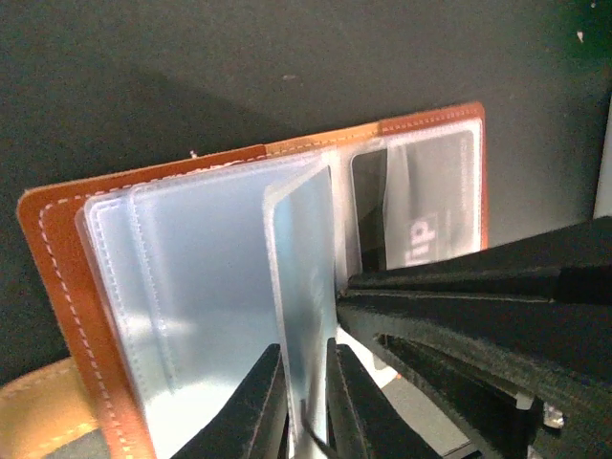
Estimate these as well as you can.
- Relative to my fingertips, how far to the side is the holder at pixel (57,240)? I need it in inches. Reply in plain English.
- Best guess: 2.2 in to the left.
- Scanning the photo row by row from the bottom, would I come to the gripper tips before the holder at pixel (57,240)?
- Yes.
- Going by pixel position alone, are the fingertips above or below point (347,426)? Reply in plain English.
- In the image, the fingertips are above point (347,426).
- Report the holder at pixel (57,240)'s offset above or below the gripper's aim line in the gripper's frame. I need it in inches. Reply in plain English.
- I'd say 1.3 in up.
